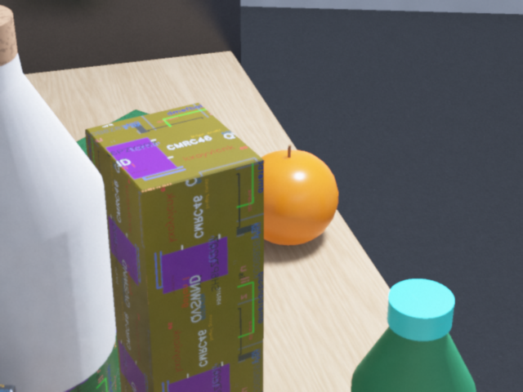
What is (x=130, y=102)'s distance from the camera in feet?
3.499

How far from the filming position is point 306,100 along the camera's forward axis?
127.16 inches

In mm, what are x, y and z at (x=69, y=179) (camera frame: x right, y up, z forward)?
(-77, 7, 442)

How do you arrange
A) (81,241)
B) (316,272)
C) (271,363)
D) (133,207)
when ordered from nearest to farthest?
(81,241), (133,207), (271,363), (316,272)

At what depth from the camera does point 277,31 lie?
3689mm

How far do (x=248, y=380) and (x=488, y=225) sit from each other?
6.857 ft

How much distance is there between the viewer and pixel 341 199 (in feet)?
9.003

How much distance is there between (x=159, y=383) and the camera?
592 mm

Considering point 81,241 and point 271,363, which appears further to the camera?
point 271,363

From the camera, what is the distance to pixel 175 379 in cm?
59.6

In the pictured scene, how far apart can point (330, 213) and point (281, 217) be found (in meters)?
0.041

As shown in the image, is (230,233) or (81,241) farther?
(230,233)

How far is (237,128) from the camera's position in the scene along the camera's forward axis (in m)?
1.019

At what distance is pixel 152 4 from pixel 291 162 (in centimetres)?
37.2

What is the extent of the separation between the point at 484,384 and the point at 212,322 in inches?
64.84

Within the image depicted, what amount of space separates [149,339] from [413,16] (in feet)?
11.001

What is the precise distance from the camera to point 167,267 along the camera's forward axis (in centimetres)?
55.7

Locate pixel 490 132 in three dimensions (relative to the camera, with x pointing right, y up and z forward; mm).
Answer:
(638, 176, 3056)

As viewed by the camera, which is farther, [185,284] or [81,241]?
[185,284]

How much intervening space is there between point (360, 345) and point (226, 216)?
0.221 m

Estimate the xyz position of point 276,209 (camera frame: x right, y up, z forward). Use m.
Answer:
(0.011, -0.010, 0.809)

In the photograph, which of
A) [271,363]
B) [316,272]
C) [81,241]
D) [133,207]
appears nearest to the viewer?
[81,241]

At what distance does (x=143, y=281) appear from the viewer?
560 mm
